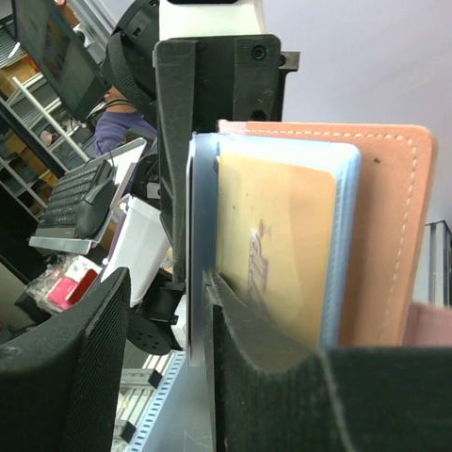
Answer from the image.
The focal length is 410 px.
Which side would I find the brown cover at (395, 146) on relative to my fingers, left or right?
Right
